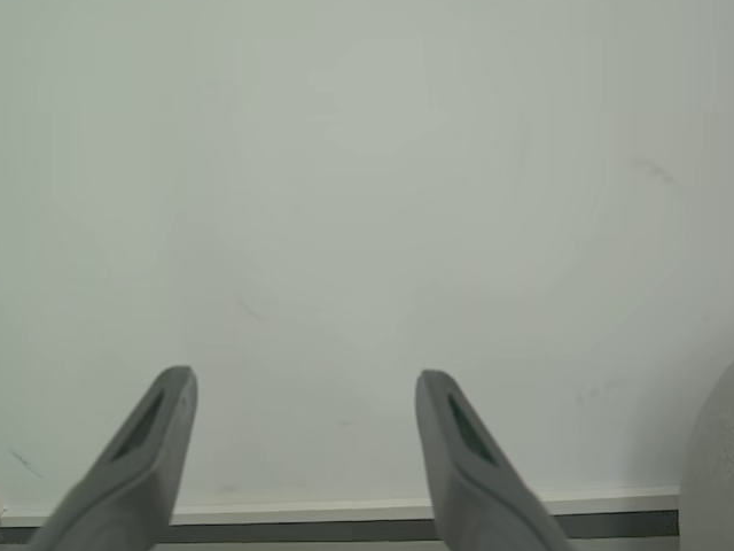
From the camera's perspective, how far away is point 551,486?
66.4cm

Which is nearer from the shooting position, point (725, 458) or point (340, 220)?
point (725, 458)

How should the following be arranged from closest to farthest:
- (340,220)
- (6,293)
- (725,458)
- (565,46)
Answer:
(725,458) < (565,46) < (340,220) < (6,293)

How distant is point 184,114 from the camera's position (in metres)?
0.57

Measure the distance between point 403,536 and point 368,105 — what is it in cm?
54.2

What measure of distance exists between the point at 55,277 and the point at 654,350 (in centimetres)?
68.9

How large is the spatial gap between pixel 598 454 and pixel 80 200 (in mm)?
658

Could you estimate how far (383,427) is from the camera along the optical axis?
673 millimetres

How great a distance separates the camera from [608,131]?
0.52 m

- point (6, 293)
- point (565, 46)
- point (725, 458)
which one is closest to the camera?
point (725, 458)

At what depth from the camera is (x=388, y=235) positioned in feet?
1.92

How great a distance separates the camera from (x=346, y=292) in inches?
24.22

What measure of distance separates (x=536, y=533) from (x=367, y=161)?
0.51 metres

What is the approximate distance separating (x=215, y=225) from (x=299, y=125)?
144mm

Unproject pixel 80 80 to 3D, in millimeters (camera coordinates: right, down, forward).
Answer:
(-296, -201, 577)

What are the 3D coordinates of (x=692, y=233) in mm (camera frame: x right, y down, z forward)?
(292, -36, 538)

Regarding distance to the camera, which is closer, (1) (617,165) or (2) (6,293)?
(1) (617,165)

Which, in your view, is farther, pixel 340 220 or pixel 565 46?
pixel 340 220

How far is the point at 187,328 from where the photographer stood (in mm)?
666

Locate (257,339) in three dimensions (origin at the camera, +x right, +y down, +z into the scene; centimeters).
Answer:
(-13.2, 7.5, 65.6)

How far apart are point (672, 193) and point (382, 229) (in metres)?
0.26

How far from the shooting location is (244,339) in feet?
2.16

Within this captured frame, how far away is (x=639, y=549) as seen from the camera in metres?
0.65
